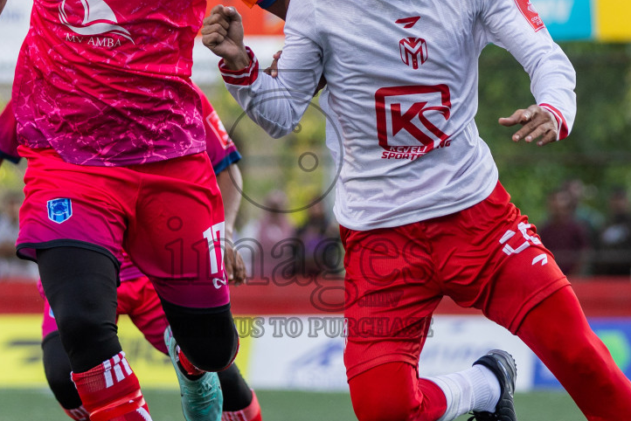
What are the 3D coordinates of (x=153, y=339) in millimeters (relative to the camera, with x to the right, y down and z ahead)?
(-663, 527, 6054)

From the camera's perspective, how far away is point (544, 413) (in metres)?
10.5

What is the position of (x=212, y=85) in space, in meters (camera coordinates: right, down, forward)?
(-1.07, -1.31, 15.48)

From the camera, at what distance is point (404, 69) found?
4.52 meters

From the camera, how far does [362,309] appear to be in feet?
15.0

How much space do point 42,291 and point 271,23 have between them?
8689 millimetres

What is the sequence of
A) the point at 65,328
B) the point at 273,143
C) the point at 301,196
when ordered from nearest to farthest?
the point at 65,328, the point at 301,196, the point at 273,143

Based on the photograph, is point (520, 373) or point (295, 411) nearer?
point (295, 411)

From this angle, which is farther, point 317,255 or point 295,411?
point 317,255

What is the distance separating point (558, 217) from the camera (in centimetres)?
1391

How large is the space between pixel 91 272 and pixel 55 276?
0.36 feet

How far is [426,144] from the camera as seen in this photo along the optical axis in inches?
179

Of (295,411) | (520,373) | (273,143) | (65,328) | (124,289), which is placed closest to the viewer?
(65,328)

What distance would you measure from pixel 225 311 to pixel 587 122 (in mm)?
13678

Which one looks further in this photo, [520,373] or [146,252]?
[520,373]

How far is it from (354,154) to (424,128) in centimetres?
24

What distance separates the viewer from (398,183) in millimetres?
4565

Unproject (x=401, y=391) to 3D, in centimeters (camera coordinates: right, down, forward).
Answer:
(26, 54, 444)

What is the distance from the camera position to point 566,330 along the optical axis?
4346 mm

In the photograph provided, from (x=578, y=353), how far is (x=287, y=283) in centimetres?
941

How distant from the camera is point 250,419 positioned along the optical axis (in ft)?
17.8

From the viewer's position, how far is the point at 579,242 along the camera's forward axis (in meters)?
13.9

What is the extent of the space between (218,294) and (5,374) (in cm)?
854
